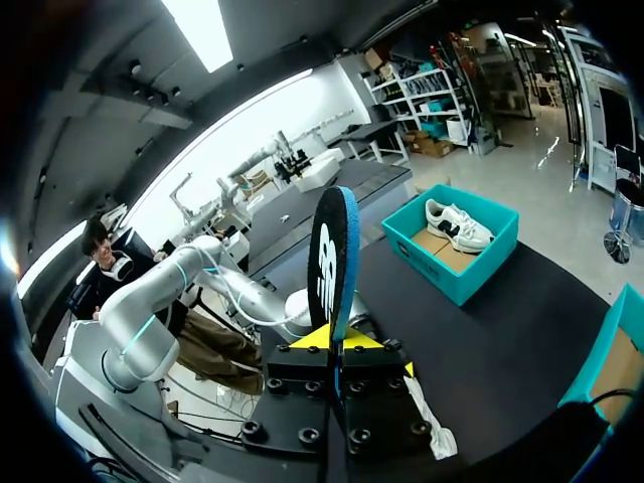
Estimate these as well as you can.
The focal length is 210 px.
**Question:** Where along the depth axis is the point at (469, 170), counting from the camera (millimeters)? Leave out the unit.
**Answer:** 2327

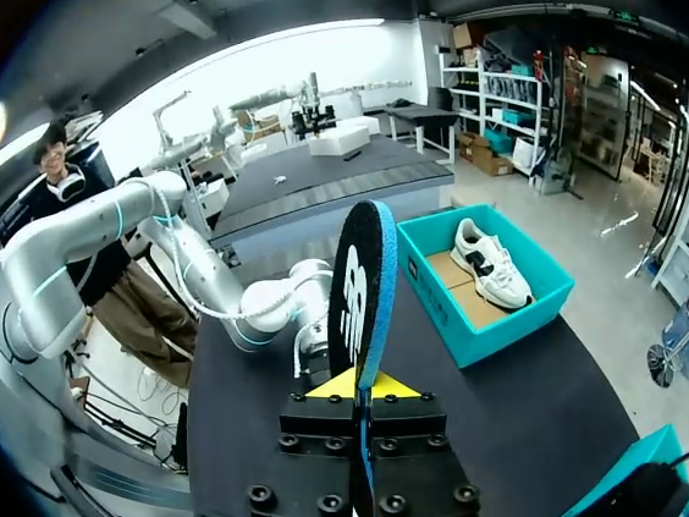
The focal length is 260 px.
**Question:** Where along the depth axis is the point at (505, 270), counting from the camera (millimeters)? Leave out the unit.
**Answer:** 526

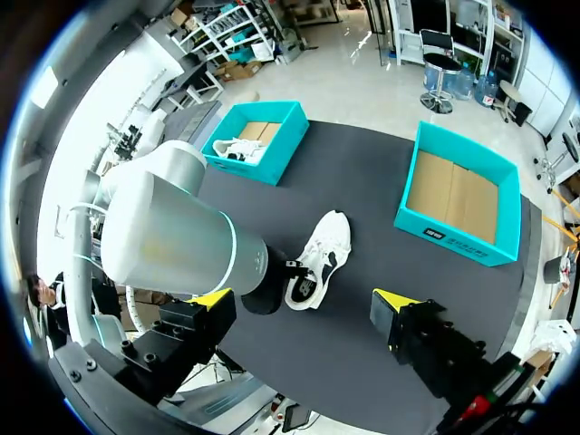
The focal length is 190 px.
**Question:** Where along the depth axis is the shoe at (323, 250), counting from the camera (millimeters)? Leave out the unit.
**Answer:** 472

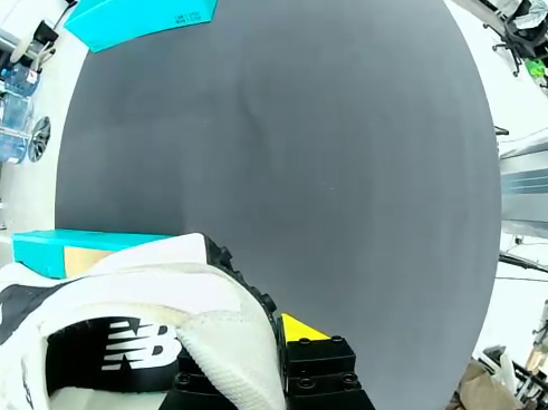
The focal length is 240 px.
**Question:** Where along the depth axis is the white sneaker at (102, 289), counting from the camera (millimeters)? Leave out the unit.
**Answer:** 72

